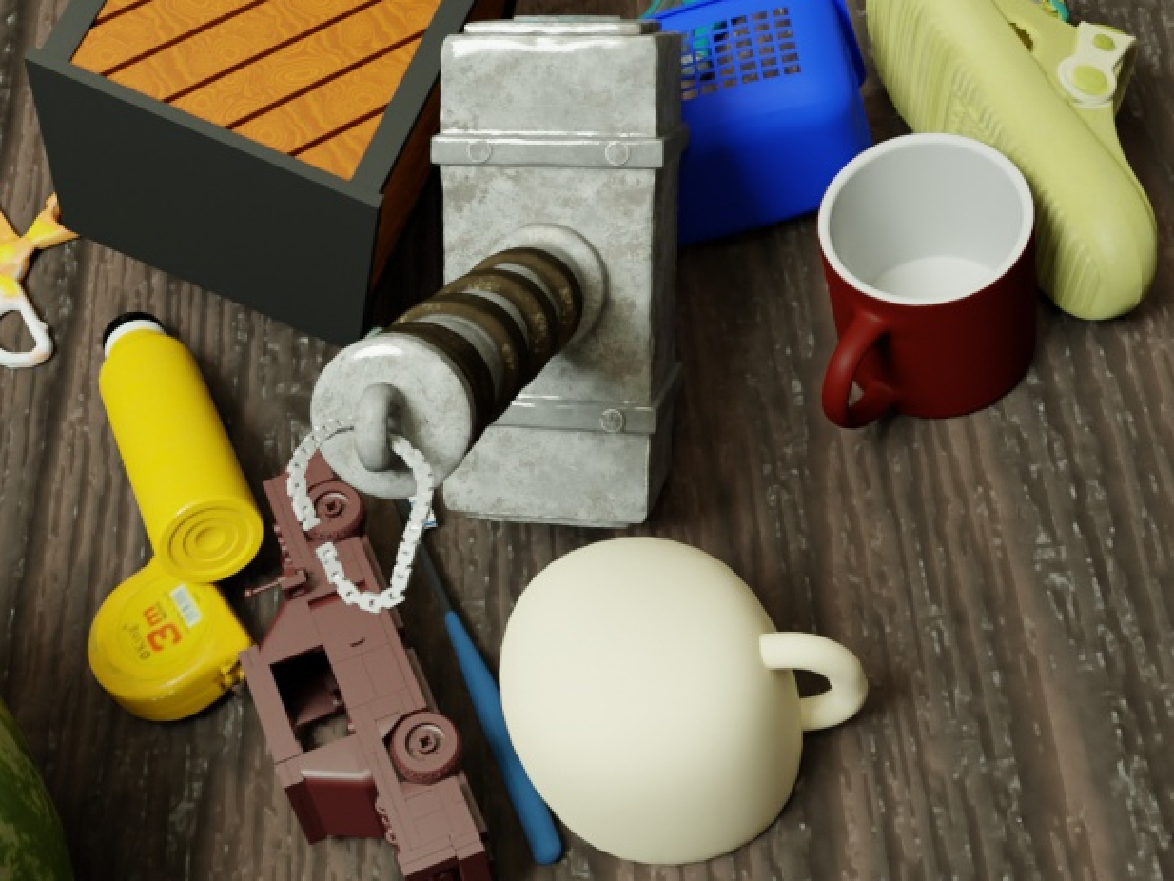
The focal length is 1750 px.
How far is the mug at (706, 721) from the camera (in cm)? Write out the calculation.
Edge pixels: (514, 605), (790, 796)
Real span: about 11.2 cm
Span in the image = sqrt((790 - 514)^2 + (796 - 605)^2) = 336 px
Distance = focal length * real span / span in the image = 1750 * 11.2 / 336 = 58.3 cm
